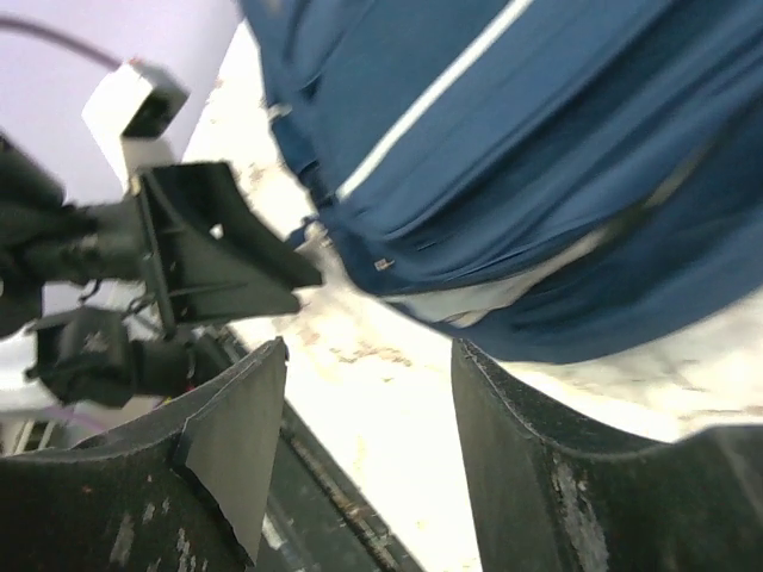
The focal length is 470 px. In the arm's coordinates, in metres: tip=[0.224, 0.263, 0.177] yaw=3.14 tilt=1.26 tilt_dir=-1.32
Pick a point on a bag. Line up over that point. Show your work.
Bag: at (531, 173)
Going straight down, the gripper lands at: (554, 386)
Offset right in the image ≈ 0.038 m, ignoring height (the point only appears left of the landing spot because of the viewpoint)
Offset up in the image ≈ 0.078 m
Image right, in the arm's axes = (cos(yaw), sin(yaw)) = (cos(3.14), sin(3.14)) = (-1.000, 0.002)
Image up, in the arm's axes = (-sin(yaw), cos(yaw)) = (-0.002, -1.000)
Move = offset right × image right + offset up × image up = 0.038 × (-1.000, 0.002) + 0.078 × (-0.002, -1.000) = (-0.038, -0.078) m
Goal = tip + move = (0.224, 0.263) + (-0.038, -0.078) = (0.186, 0.185) m
Length of the move = √((-0.038)² + (-0.078)²) = 0.087 m
Already lined up (within 0.02 m)? 0.087 ≥ 0.02, so no
